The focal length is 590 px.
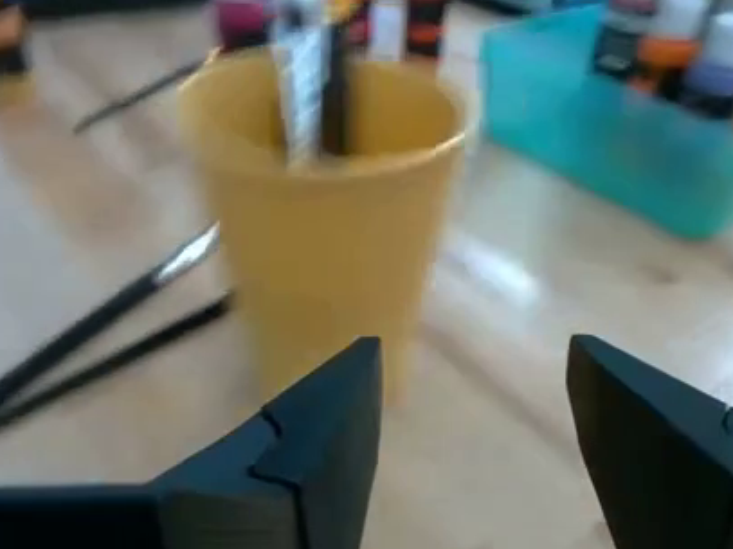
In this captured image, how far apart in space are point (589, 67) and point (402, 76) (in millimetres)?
274

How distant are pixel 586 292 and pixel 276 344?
0.492 feet

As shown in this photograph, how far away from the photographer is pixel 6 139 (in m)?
0.359

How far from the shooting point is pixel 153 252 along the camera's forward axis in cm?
28.0

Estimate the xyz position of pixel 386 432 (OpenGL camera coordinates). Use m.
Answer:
(0.007, -0.055, -0.204)

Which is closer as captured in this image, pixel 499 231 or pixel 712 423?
pixel 712 423

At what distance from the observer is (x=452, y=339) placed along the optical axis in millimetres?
240

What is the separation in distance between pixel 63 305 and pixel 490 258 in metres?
0.187

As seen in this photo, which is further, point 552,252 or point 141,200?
point 141,200

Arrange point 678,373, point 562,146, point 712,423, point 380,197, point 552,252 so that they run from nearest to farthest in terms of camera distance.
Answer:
point 712,423, point 380,197, point 678,373, point 552,252, point 562,146

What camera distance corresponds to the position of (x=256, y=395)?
0.217m

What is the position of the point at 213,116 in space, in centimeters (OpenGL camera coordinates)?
(-4.5, 4.7, -17.8)

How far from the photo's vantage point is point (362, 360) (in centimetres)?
9.3

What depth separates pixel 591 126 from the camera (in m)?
0.315

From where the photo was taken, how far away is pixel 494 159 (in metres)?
0.365

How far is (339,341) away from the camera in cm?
18.7

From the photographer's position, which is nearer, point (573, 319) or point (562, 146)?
point (573, 319)

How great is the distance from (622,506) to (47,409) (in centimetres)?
19.4

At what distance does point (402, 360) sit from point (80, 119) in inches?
11.32

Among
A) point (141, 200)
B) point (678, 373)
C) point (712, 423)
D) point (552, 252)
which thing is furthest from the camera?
point (141, 200)

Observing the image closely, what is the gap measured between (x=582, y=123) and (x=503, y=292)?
12.4 cm

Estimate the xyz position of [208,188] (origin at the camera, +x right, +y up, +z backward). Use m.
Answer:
(-0.043, 0.024, -0.165)

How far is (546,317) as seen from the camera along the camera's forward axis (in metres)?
0.251
